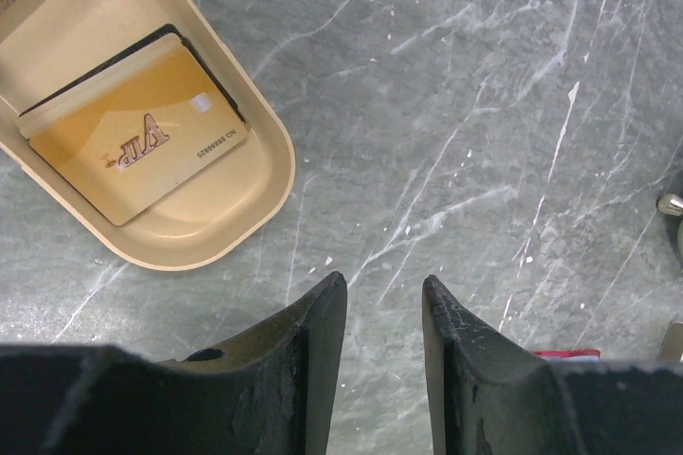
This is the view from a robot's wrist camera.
From this photo, how wide is the tan credit card near (128,133)?
Answer:
Approx. 8.7 centimeters.
